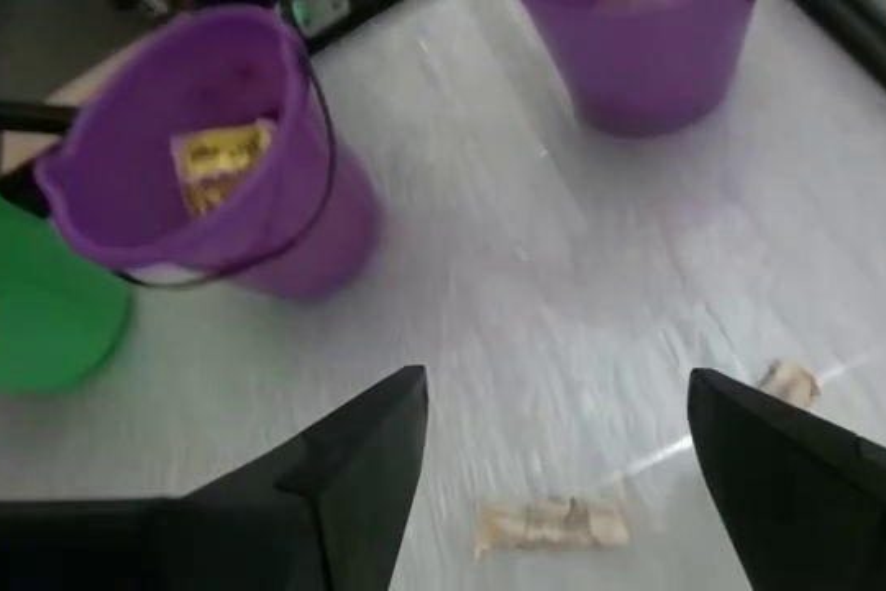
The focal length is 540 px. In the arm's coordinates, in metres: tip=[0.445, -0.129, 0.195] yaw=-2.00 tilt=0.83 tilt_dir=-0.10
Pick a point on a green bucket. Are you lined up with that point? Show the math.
Green bucket: pixel (54, 297)
Where the gripper would land if it went straight down: (656, 477)
Offset right in the image ~ -0.390 m
Offset up in the image ~ 0.121 m
Image right, in the arm's axes = (cos(yaw), sin(yaw)) = (cos(-2.00), sin(-2.00)) = (-0.416, -0.909)
Image up, in the arm's axes = (-sin(yaw), cos(yaw)) = (0.909, -0.416)
Move = offset right * image right + offset up * image up = -0.390 * (-0.416, -0.909) + 0.121 * (0.909, -0.416) = (0.272, 0.304) m
Goal = tip + move = (0.445, -0.129) + (0.272, 0.304) = (0.717, 0.175) m
Distance to move = sqrt(0.272**2 + 0.304**2) = 0.408 m
Lined up (within 0.02 m)? 0.408 >= 0.02, so no
